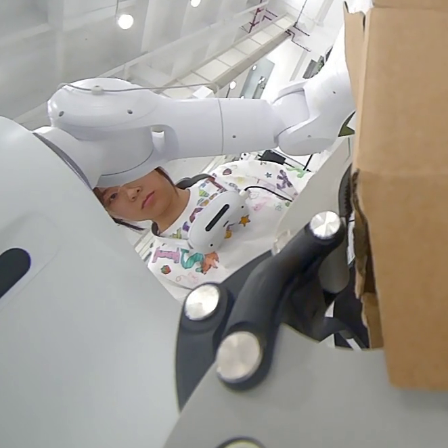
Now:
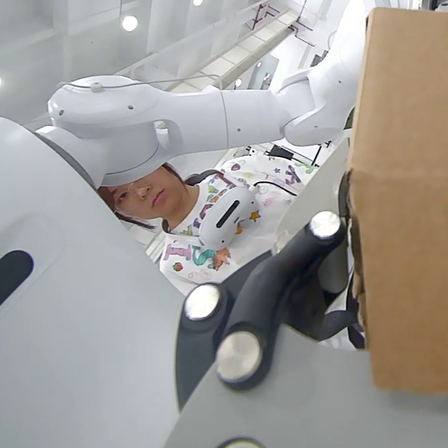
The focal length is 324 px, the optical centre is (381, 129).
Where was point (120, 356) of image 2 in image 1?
[111, 355]
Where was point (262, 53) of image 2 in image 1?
[258, 56]
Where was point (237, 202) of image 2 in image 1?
[227, 206]
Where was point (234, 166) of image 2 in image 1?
[225, 171]
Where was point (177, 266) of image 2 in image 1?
[165, 269]
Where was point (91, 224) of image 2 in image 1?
[87, 225]
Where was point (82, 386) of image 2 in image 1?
[74, 382]
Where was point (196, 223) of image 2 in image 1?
[185, 226]
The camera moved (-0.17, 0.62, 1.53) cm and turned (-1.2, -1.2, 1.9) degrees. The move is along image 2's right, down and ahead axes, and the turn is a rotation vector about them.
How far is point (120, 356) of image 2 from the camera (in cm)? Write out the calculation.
In image 1: (111, 355)
Lens distortion: too large to triangulate
Depth ≈ 25.2 cm
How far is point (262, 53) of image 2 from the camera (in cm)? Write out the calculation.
In image 1: (258, 56)
Lens distortion: small
Without the rotation = (258, 56) rotated by (1.2, 1.2, -1.9) degrees = (263, 53)
Disparity in x = 263 - 262 = 1 px, too small to triangulate
Depth ≈ 647.9 cm
